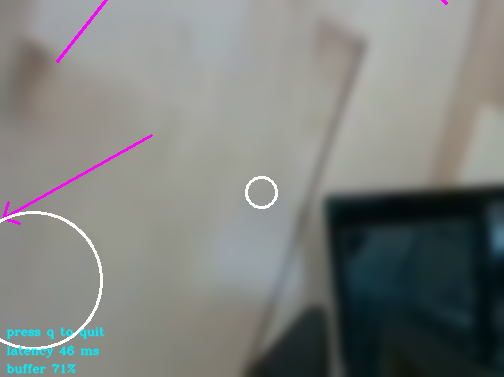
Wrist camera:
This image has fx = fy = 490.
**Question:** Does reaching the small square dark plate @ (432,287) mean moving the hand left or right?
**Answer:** right

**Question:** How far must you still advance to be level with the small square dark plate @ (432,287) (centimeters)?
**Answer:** ~4.3 centimeters

